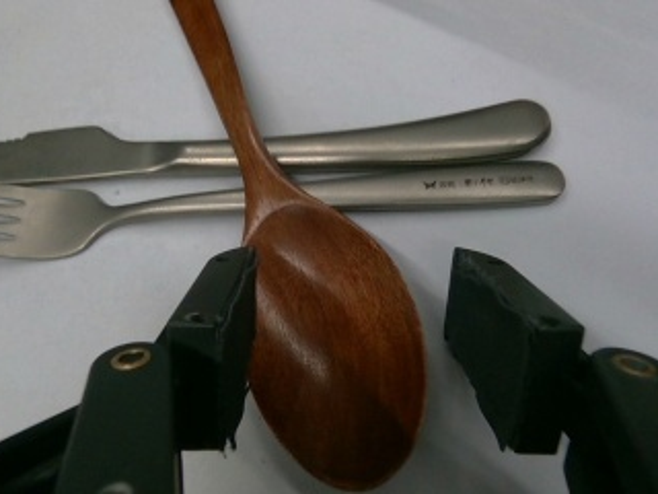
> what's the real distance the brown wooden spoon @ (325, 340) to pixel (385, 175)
0.057m
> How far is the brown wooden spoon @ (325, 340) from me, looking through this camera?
0.091m
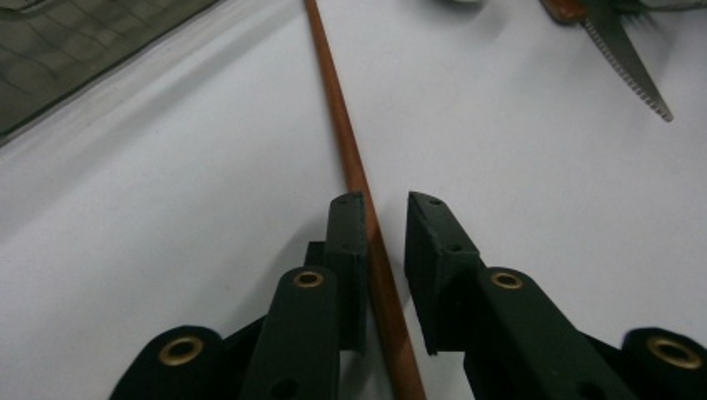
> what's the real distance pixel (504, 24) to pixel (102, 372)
0.210m
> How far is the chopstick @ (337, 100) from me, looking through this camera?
0.141m
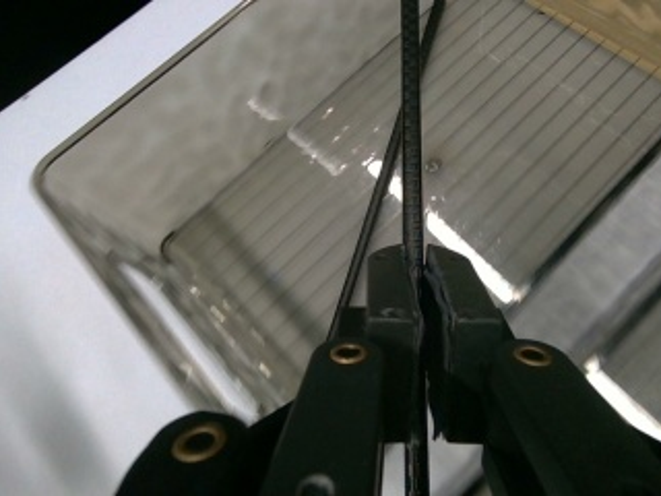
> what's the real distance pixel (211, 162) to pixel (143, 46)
0.127m
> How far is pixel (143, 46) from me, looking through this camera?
0.297m
